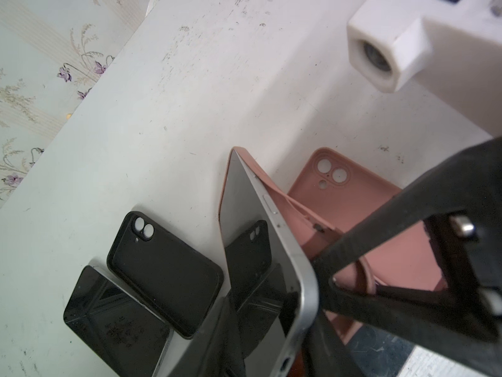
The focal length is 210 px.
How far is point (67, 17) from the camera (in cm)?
32.8
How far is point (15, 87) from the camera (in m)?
0.327
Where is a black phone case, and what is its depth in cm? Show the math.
Position in the image: (174, 277)
Opposite edges: (143, 299), (183, 242)
Apparent size = sqrt((183 - 143)**2 + (299 - 242)**2) = 70 px
Physical size ~ 7.7 cm
Depth = focal length * physical size / apparent size = 210 * 7.7 / 70 = 23.1 cm
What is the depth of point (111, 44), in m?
0.379
